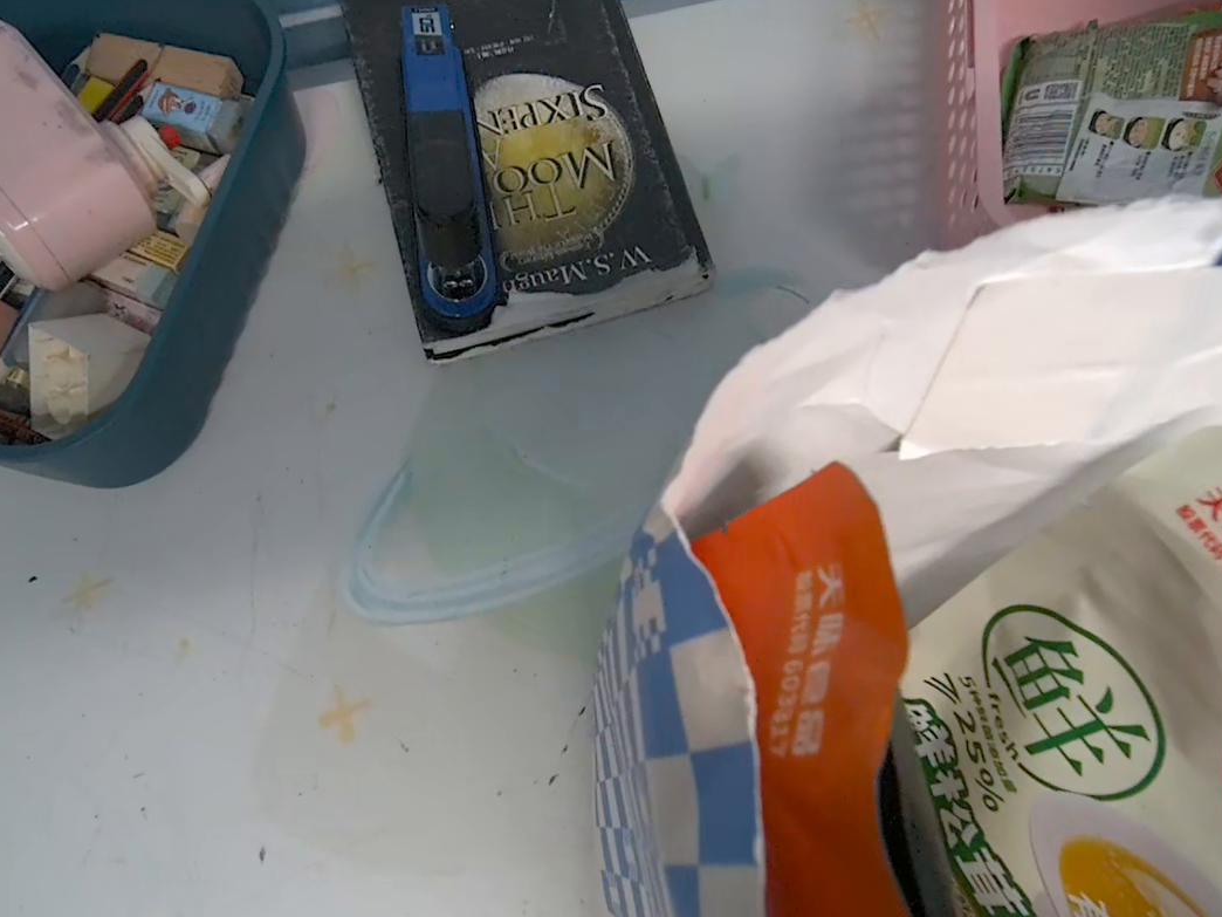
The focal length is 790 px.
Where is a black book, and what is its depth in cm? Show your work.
Position in the image: (602, 248)
Opposite edges: (382, 175), (657, 106)
Size in the image = √((657 − 382)² + (175 − 106)²) = 284 px
Actual size ≈ 14.6 cm
Depth = focal length × actual size / size in the image = 790 × 14.6 / 284 = 40.6 cm
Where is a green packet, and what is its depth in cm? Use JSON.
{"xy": [1164, 107], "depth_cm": 37.4}
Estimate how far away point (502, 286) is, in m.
0.383
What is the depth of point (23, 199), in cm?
32.8
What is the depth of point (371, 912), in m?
0.328
